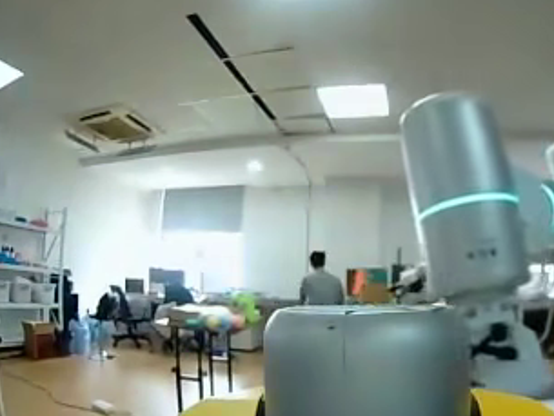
> What distance is point (x=102, y=342) from the camera at, in m? Leave out the unit.
4.62
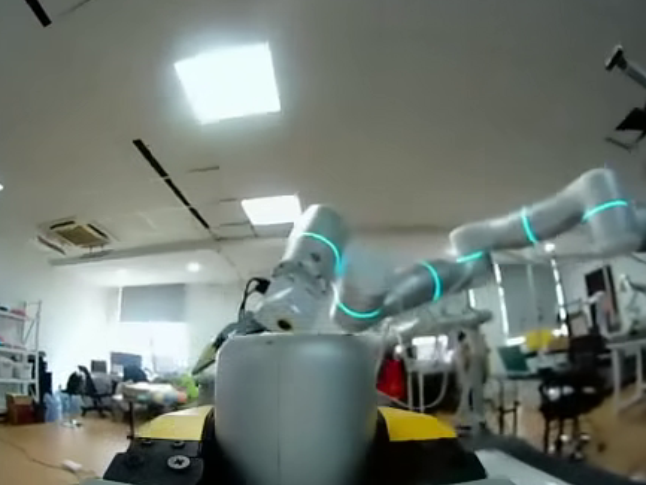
> What distance is point (x=142, y=264) from the camera at, in m? Leave out the unit.
4.31
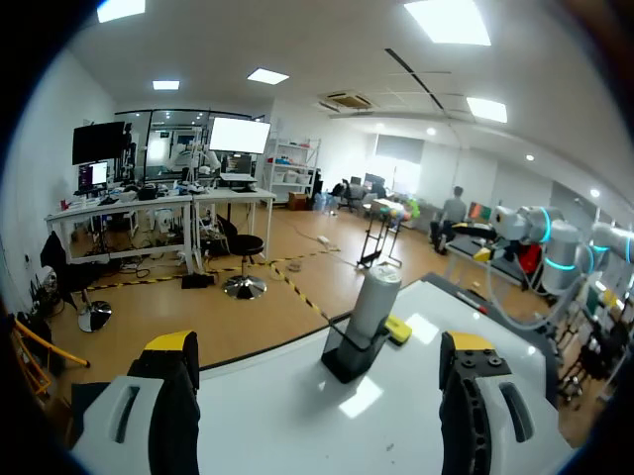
> What distance is point (x=201, y=91) from the camera at, in m? Leave out the unit.
3.09
